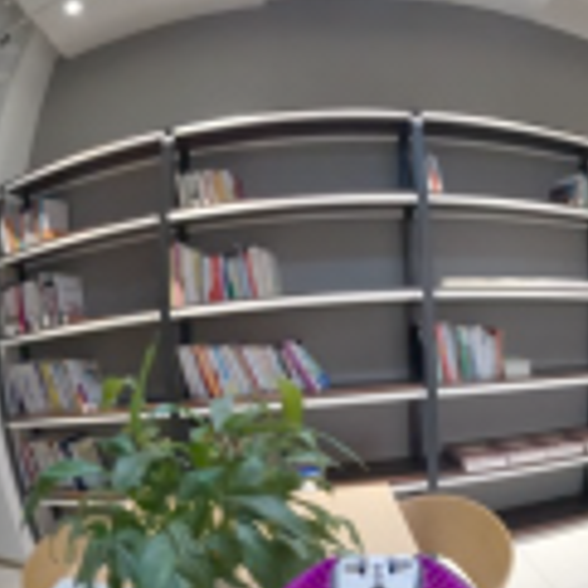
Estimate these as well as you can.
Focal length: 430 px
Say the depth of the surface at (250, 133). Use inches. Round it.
Estimated at 76 in.
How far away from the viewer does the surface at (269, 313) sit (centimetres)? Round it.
I'd say 199 cm.
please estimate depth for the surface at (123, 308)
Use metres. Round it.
The camera is 2.03 m from the surface at (123, 308).
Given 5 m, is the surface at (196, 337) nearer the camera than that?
Yes
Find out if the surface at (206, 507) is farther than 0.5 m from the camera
No
